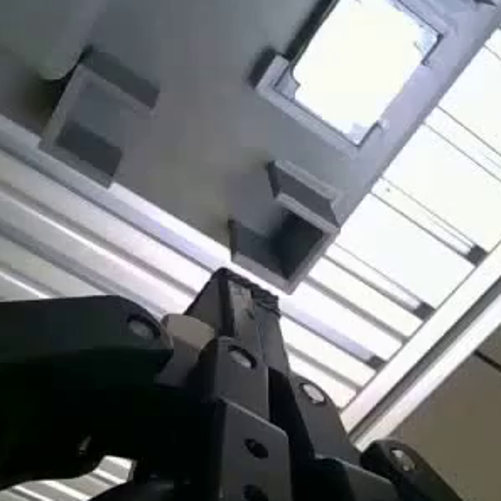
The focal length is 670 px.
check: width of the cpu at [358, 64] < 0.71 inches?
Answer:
nope
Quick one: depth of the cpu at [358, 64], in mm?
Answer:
273 millimeters
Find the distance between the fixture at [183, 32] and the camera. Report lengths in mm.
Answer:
279 millimeters
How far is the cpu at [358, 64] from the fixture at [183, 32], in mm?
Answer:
74 millimeters
